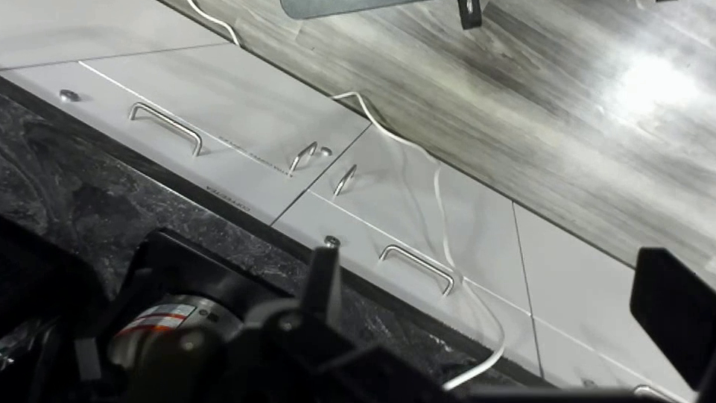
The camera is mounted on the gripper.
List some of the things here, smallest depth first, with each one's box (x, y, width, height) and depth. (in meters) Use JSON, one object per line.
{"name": "white cabinet", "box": [273, 193, 267, 182], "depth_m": 0.776}
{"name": "white cabinet", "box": [1, 44, 367, 179], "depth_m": 0.960}
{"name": "white cabinet", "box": [311, 127, 219, 186], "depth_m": 1.085}
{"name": "white cabinet", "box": [515, 205, 178, 197], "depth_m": 1.088}

